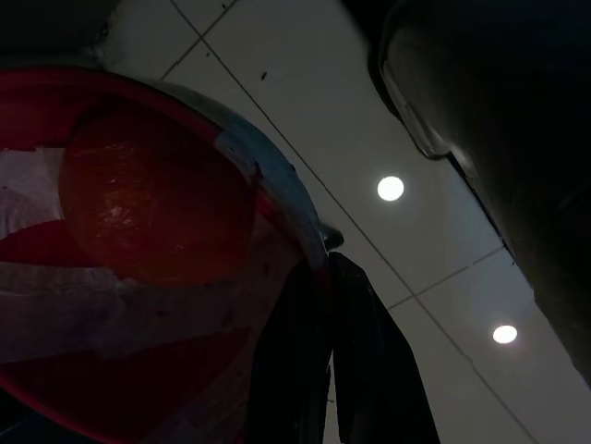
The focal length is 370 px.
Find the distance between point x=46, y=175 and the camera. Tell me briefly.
Somewhere near 0.144m.
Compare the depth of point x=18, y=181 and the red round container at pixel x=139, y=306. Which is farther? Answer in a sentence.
The farther one is the red round container at pixel x=139, y=306.
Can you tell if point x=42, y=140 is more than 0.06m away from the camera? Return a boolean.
true
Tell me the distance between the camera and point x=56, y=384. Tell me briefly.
0.140m from the camera.
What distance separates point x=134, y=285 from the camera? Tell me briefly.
About 0.168m from the camera.
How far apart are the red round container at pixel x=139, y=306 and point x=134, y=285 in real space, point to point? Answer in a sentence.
That's roughly 0.010m.
